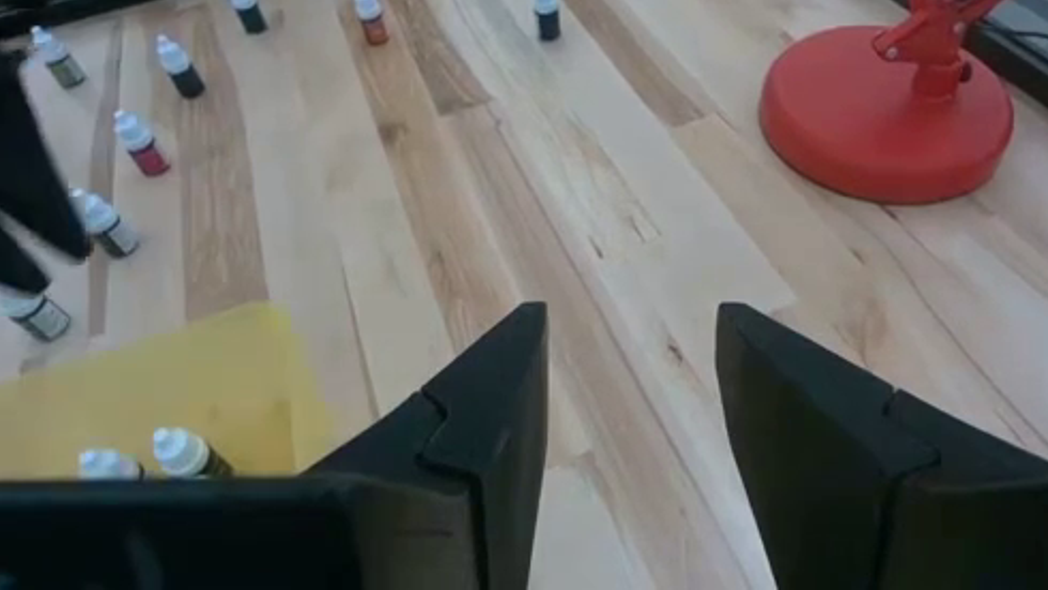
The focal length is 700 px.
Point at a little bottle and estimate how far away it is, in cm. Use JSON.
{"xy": [133, 133], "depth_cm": 45.1}
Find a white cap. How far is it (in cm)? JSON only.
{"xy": [366, 3], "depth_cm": 54.9}
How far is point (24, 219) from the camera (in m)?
0.275
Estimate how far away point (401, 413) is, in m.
0.070
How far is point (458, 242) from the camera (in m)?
0.409
